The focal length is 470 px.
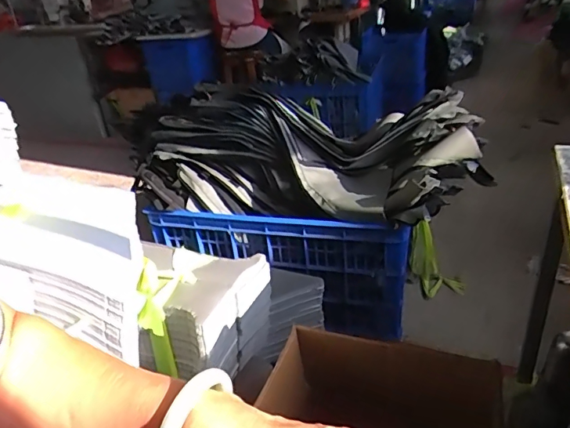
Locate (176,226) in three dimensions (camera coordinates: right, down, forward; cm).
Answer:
(-34.0, 3.8, 146.2)

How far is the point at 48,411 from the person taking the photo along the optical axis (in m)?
0.315

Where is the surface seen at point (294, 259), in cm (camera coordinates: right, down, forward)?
(2.7, 13.9, 140.8)

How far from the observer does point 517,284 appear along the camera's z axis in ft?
5.661

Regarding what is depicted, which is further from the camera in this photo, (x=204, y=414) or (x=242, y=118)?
(x=242, y=118)

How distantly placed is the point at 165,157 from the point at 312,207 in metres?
0.510

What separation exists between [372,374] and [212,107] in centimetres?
106.7

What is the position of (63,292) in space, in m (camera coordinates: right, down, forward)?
(-0.302, 0.108, 0.636)

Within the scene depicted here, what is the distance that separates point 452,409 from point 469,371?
77 millimetres

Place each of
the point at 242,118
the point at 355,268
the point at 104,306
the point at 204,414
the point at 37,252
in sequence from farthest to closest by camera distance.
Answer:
the point at 242,118, the point at 355,268, the point at 37,252, the point at 104,306, the point at 204,414

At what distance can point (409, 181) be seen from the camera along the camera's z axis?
4.052 ft

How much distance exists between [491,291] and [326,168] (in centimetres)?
84.1

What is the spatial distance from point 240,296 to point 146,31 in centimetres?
221.4

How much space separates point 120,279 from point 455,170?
109.5 centimetres

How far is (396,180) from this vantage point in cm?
132.9

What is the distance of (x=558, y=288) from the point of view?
1.645 meters

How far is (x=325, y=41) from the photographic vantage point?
2.247m

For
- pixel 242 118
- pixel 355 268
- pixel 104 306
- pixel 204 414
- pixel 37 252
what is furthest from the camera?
pixel 242 118

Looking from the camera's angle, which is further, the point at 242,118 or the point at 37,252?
the point at 242,118

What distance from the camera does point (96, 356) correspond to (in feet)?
1.129

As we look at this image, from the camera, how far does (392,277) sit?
136.1 centimetres

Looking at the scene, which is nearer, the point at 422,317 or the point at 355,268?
the point at 355,268

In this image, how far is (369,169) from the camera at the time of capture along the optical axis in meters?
1.448
